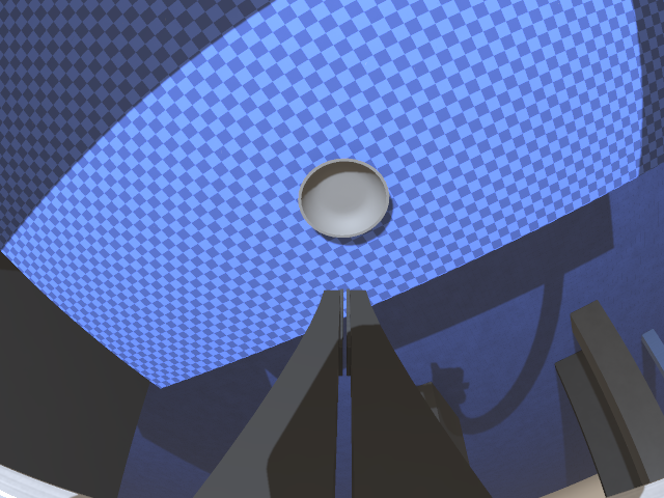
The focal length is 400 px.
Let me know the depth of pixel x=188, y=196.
390 mm
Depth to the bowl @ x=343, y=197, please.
391 mm
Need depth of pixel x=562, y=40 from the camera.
293 mm
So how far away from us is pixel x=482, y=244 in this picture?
434 mm
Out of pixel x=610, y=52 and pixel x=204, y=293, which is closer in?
Pixel x=610, y=52
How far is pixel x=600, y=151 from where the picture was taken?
360 mm
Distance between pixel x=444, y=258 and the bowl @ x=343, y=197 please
144 mm
